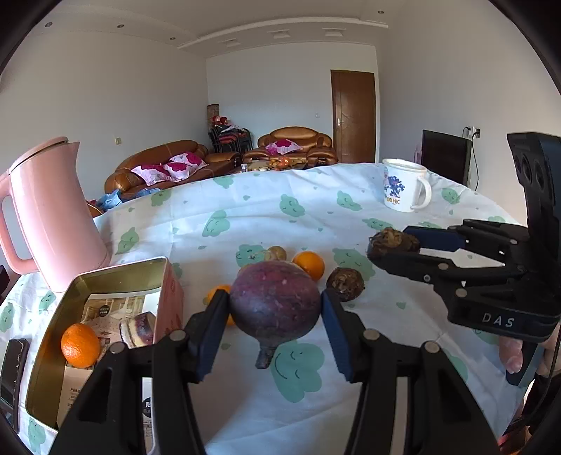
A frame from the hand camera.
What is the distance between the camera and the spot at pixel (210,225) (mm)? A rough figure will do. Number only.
357
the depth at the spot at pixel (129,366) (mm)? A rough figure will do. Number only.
55
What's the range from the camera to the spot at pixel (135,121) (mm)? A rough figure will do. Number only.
2180
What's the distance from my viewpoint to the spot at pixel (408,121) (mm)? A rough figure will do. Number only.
2306
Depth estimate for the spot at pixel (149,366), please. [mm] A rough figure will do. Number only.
61
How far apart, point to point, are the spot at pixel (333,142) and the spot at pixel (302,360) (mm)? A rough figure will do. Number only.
4372
